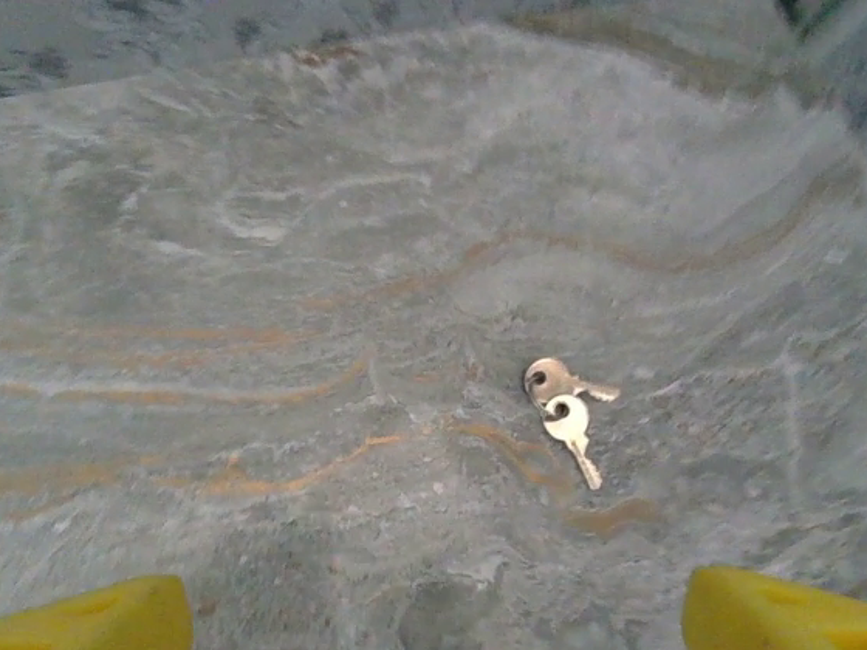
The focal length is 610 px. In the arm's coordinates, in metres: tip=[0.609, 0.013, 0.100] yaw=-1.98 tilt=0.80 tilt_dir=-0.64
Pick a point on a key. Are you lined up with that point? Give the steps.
Key: pixel (564, 413)
Where the gripper would land if it went straight down: (373, 593)
Offset right in the image ~ 0.058 m
Offset up in the image ~ 0.051 m
Image right, in the arm's axes = (cos(yaw), sin(yaw)) = (cos(-1.98), sin(-1.98)) = (-0.398, -0.917)
Image up, in the arm's axes = (-sin(yaw), cos(yaw)) = (0.917, -0.398)
Move = offset right * image right + offset up * image up = 0.058 * (-0.398, -0.917) + 0.051 * (0.917, -0.398) = (0.024, -0.073) m
New position = tip + move = (0.609, 0.013) + (0.024, -0.073) = (0.633, -0.060) m
Distance to move = sqrt(0.024**2 + (-0.073)**2) = 0.077 m
Lined up (within 0.02 m)? 0.077 >= 0.02, so no
